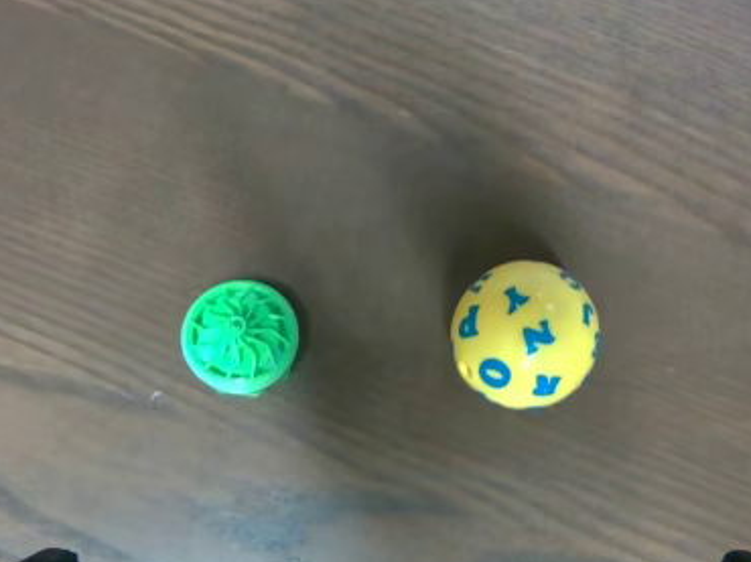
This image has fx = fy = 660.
What is the depth value of the green ridged toy? No need to be exact. Don't use digits.
twenty-nine centimetres
I need the width of the green ridged toy. No need to be exact. Don't use digits.
five centimetres
